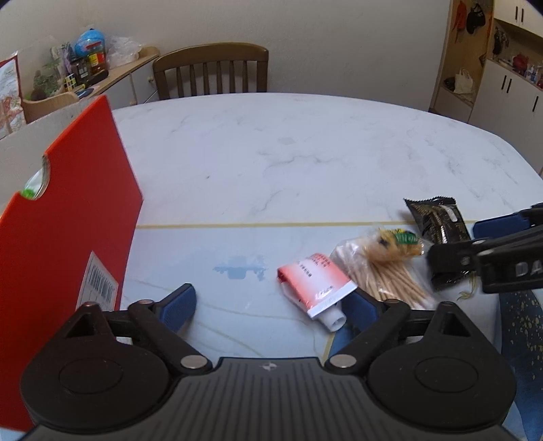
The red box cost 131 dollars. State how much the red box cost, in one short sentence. The red box cost 131 dollars.
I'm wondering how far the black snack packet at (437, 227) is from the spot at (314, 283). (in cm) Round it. From the spot at (314, 283) to the black snack packet at (437, 227) it is 11 cm.
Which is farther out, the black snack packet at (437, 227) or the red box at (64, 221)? Of the black snack packet at (437, 227) and the red box at (64, 221), the more remote from the camera is the black snack packet.
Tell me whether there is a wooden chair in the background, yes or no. Yes, a wooden chair stands behind the table.
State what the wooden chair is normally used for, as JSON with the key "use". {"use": "sitting on"}
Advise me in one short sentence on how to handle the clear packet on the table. Grip it gently so you don't crush what's inside or tear the wrapper.
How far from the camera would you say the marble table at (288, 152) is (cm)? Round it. Looking through the camera, the marble table at (288, 152) is about 27 cm away.
